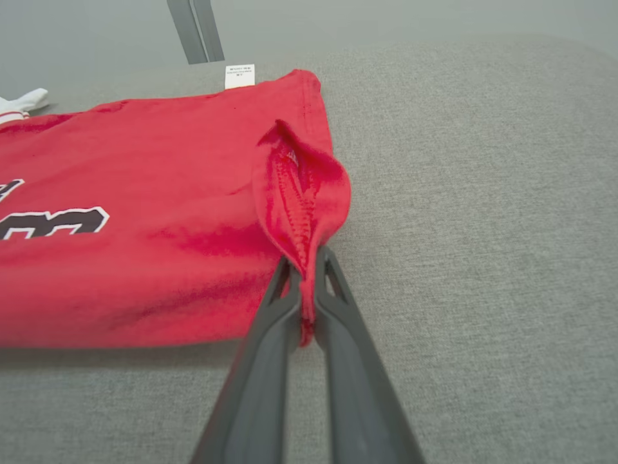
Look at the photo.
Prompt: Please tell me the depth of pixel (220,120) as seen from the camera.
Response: about 241 mm

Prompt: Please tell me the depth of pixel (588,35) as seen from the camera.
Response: about 632 mm

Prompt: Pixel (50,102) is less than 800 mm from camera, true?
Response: yes

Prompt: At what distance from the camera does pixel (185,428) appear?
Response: about 130 mm

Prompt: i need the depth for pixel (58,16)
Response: about 551 mm

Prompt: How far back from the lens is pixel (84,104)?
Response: about 296 mm

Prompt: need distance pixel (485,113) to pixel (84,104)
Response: about 360 mm

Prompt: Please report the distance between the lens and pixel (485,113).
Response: about 247 mm

